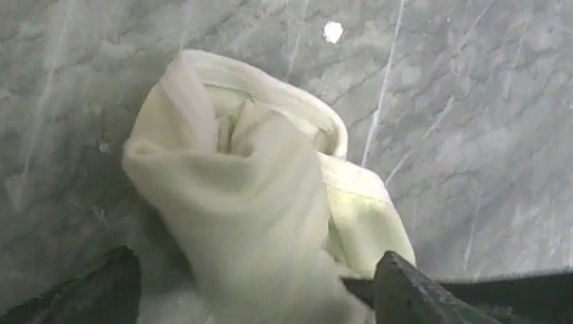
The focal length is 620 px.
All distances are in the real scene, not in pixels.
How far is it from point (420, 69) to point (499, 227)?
94 millimetres

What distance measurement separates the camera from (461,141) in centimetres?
23.5

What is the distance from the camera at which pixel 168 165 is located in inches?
5.07

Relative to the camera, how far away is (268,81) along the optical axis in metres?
0.162

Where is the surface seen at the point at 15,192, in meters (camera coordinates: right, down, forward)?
(-0.058, 0.007, 0.130)

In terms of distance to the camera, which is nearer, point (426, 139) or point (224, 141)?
point (224, 141)

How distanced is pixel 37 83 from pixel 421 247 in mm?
154

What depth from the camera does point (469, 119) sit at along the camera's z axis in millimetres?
236

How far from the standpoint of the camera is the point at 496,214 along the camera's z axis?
0.263m

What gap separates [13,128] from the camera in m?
0.127

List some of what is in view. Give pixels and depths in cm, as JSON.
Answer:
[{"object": "bunched cream underwear", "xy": [258, 225], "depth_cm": 13.8}]

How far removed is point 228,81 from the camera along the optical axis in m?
0.153

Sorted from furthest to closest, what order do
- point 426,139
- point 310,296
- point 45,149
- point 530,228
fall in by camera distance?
point 530,228, point 426,139, point 310,296, point 45,149

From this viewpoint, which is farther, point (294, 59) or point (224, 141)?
point (294, 59)

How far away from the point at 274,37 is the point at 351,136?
4.4cm

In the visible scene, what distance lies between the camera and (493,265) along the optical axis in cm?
27.2

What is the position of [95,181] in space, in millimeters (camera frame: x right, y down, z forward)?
(-44, 5, 142)

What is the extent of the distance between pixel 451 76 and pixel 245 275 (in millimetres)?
120
